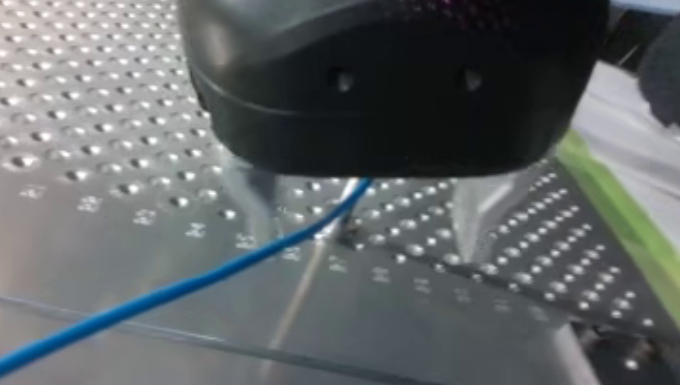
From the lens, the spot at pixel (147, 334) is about 0.179m away.
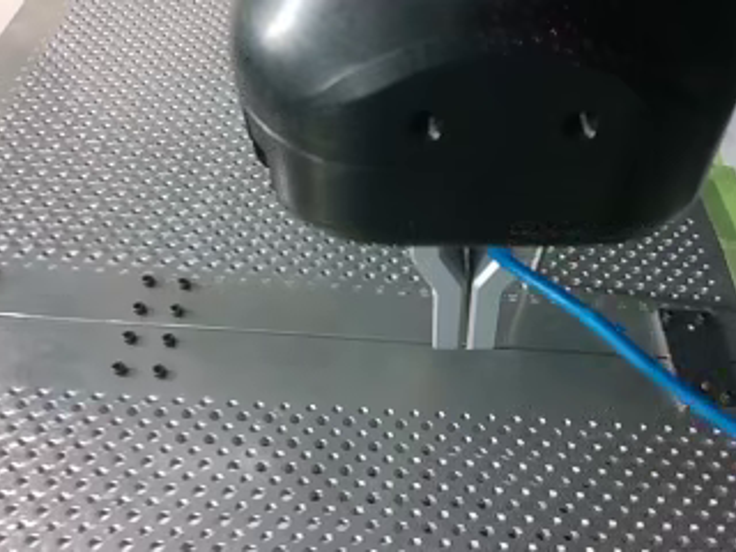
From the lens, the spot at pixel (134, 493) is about 0.490m away.
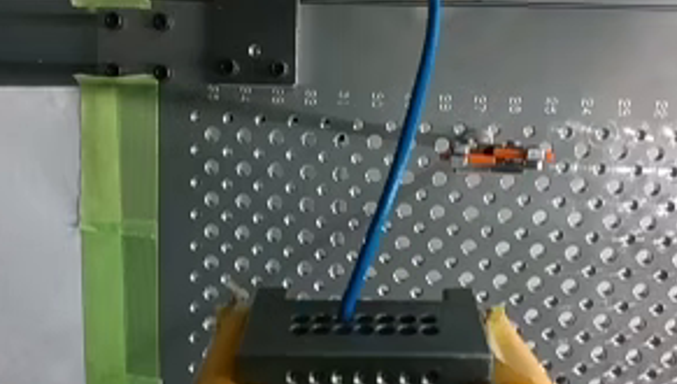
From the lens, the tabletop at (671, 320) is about 0.405m away.
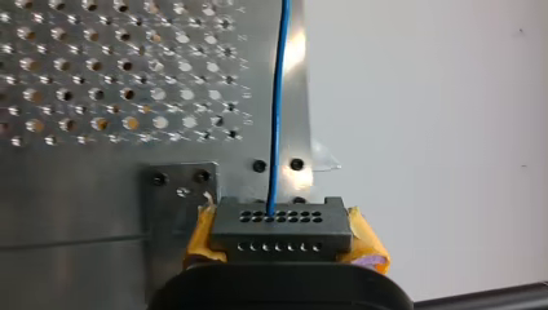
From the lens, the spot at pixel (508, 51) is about 0.347m away.
